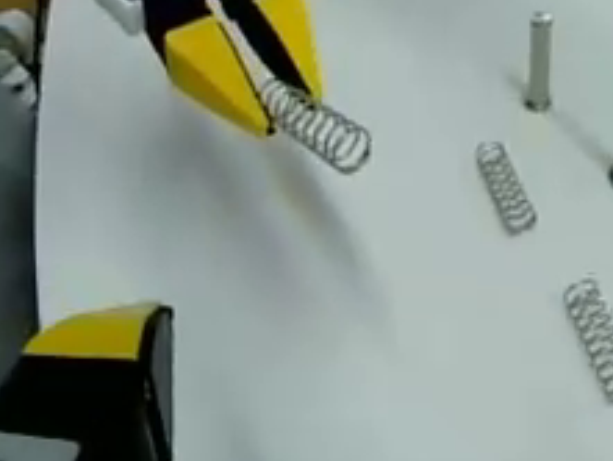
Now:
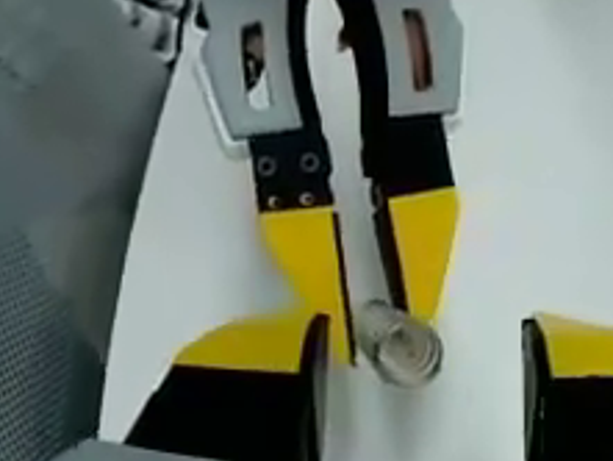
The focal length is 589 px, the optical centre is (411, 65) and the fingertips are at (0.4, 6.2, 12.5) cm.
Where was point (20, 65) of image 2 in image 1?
out of view
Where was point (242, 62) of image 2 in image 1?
out of view
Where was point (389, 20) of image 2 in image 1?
out of view
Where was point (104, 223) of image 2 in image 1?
[6, 240]
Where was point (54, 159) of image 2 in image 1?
out of view
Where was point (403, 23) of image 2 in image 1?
out of view
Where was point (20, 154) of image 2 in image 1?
out of view
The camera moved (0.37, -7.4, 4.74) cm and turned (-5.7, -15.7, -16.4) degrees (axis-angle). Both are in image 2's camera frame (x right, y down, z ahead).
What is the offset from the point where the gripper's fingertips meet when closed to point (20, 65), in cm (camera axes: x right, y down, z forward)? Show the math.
Same point in image 1: out of view, so can't triangulate
Estimated depth ~ 26.4 cm
Right of the camera ~ -20.8 cm
Down from the camera ~ 0.0 cm
Offset = (right, down, depth) - fingertips = (-20.8, 0.0, 26.4) - (0.4, 6.2, 12.5) = (-21.2, -6.2, 13.9) cm
Between the fingers? no
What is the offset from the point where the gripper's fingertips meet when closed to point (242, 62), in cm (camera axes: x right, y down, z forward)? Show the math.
Same point in image 1: out of view, so can't triangulate
Estimated depth ~ 16.6 cm
Right of the camera = (x - centre x) * depth / focal length = (242 - 411) * 16.6 / 589 = -4.8 cm
Down from the camera = (y - centre y) * depth / focal length = (62 - 65) * 16.6 / 589 = -0.1 cm
Offset = (right, down, depth) - fingertips = (-4.8, -0.1, 16.6) - (0.4, 6.2, 12.5) = (-5.2, -6.3, 4.1) cm
Between the fingers? no
